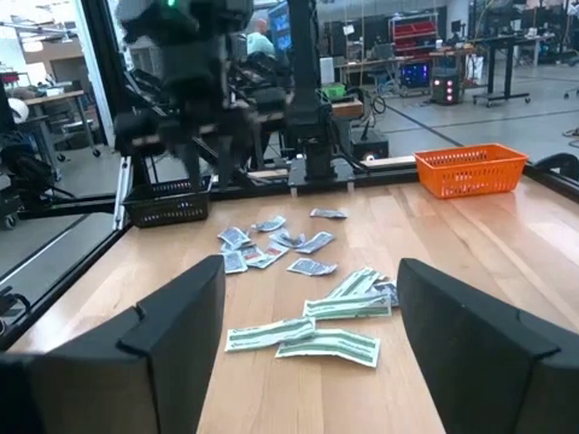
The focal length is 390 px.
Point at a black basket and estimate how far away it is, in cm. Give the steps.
Location: (164, 203)
Opposite edges: (126, 208), (208, 197)
Apparent span = √((208 - 126)² + (208 - 197)²) = 83 px
True span ≈ 14.2 cm
Depth = focal length · true span / apparent span = 390 · 14.2 / 83 = 66.7 cm
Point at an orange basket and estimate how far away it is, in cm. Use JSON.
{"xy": [478, 169], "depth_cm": 62.6}
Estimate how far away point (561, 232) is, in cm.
49.3
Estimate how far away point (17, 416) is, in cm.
3.6
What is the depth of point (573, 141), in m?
2.834
